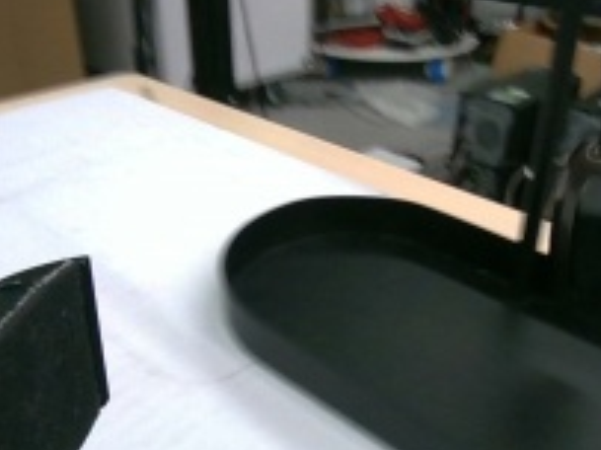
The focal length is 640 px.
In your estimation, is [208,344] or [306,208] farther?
[306,208]

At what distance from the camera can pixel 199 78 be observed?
46.30 inches

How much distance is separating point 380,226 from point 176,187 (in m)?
0.169

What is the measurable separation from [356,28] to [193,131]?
287.0 cm

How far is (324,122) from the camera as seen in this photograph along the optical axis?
2694 mm

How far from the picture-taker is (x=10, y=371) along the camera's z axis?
0.069 meters

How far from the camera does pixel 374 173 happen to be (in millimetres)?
556

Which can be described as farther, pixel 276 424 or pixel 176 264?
pixel 176 264

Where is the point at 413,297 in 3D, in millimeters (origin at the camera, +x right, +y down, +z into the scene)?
(68, 44, 385)

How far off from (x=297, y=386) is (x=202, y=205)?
201 mm

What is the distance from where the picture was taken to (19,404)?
0.071 meters

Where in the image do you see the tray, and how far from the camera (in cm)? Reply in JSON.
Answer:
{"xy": [333, 267], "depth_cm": 41.2}

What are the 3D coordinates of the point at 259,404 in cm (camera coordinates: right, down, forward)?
(-2.0, 8.7, 30.8)

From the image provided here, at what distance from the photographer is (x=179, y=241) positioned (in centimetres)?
43.4

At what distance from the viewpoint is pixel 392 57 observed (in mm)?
3213

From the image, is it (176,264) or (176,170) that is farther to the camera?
(176,170)

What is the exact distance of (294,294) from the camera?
0.389 metres

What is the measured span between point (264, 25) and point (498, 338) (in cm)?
266.2
